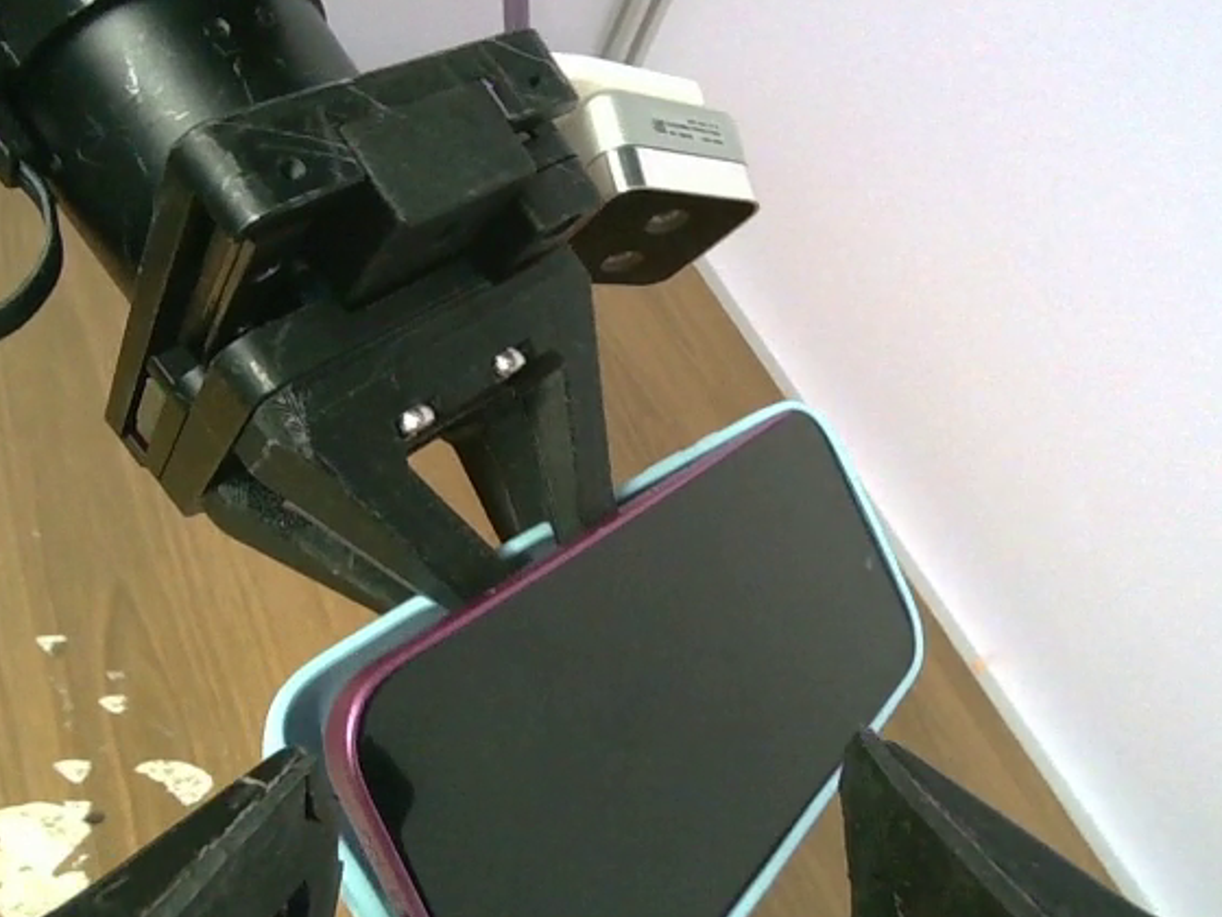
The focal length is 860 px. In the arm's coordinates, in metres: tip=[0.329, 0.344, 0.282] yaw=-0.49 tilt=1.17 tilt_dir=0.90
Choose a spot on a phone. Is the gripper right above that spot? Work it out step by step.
Phone: at (638, 671)
Where the gripper would land: (500, 867)
Error right in the picture ≈ 0.023 m
Error up in the picture ≈ 0.034 m
Picture right, in the arm's axes = (cos(yaw), sin(yaw)) = (cos(-0.49), sin(-0.49)) = (0.882, -0.471)
Picture up, in the arm's axes = (-sin(yaw), cos(yaw)) = (0.471, 0.882)
Move = error right * picture right + error up * picture up = 0.023 * (0.882, -0.471) + 0.034 * (0.471, 0.882) = (0.036, 0.019) m
Goal = tip + move = (0.329, 0.344) + (0.036, 0.019) = (0.365, 0.363) m
Distance to move = sqrt(0.036^2 + 0.019^2) = 0.041 m
Lined up (within 0.02 m)? 0.041 >= 0.02, so no
